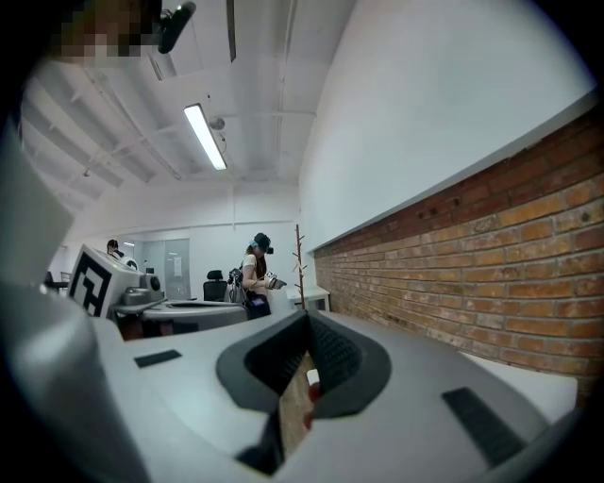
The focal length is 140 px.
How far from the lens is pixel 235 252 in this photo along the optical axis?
8.833ft

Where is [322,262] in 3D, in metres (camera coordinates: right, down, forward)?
(0.251, 0.367, 2.273)

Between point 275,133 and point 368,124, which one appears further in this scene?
point 275,133

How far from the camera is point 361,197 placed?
2.765ft

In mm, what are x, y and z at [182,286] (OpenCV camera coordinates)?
(-2690, 1001, 2410)

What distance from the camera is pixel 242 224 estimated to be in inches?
110.88

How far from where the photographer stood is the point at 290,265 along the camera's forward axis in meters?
2.84

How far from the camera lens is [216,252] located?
2618mm

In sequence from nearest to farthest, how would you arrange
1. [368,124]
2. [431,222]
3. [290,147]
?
[431,222], [368,124], [290,147]

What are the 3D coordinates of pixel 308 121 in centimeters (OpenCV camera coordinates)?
(1.7, -168.8, 166.2)

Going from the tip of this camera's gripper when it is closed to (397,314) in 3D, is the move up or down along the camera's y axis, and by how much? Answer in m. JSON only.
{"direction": "down", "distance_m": 0.406}

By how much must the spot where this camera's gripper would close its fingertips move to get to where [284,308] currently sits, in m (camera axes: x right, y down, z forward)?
(-0.439, 1.305, 2.549)

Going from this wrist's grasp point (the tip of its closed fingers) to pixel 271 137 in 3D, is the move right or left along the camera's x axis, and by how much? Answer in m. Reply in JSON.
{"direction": "left", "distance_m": 0.571}

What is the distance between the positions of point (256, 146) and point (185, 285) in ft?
10.32

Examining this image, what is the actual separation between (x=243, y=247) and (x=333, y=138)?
8.118 feet

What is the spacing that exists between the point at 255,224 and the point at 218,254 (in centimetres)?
99.0

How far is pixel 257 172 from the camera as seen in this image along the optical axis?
9.479 feet

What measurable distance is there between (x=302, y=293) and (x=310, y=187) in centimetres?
154.8

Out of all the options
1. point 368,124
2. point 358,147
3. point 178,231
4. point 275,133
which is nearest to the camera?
point 368,124

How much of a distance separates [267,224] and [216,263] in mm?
1341

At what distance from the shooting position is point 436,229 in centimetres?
49.9

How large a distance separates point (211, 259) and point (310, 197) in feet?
7.55

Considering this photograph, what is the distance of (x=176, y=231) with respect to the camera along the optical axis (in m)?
2.51

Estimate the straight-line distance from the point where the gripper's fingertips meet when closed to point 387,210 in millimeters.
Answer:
705

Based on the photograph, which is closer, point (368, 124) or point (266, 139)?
point (368, 124)

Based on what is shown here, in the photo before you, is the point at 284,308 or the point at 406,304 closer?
the point at 406,304

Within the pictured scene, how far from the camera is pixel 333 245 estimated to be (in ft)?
5.77
